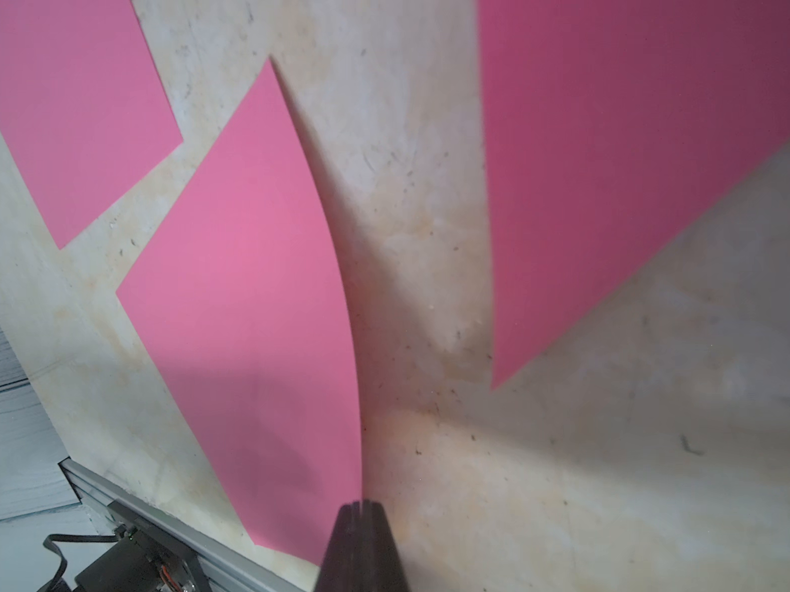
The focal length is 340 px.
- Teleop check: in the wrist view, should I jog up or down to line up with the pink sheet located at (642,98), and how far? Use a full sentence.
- The TCP, moving up or down in the tool frame to center on the pink sheet located at (642,98), needs to go 9.4 centimeters up.
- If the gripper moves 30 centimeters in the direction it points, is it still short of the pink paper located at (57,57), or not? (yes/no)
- no
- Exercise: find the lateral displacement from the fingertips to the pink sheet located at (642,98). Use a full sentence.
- The sideways correction needed to align the end effector with the pink sheet located at (642,98) is 5.1 centimeters right.
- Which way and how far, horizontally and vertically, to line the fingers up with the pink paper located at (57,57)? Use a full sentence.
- The lateral and vertical move bringing the gripper in line with the pink paper located at (57,57) is 14.5 centimeters left and 12.0 centimeters up.
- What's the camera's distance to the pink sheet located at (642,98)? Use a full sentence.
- The range from the camera to the pink sheet located at (642,98) is 6.3 centimeters.
